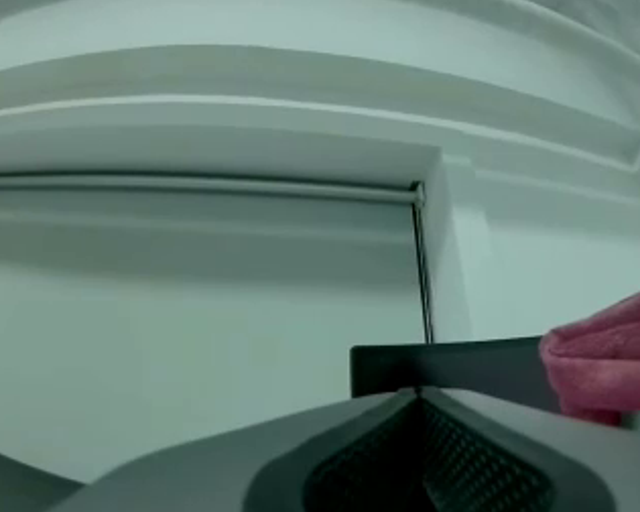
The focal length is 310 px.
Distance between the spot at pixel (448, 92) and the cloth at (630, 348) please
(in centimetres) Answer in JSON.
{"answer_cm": 90.1}

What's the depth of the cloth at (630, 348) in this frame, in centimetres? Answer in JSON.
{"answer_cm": 8.1}

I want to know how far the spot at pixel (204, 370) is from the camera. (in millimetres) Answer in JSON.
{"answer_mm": 746}

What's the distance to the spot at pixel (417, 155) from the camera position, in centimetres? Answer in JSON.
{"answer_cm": 82.0}

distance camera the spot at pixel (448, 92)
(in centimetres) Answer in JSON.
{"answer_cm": 77.2}

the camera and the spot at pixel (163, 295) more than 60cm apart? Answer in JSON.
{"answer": true}

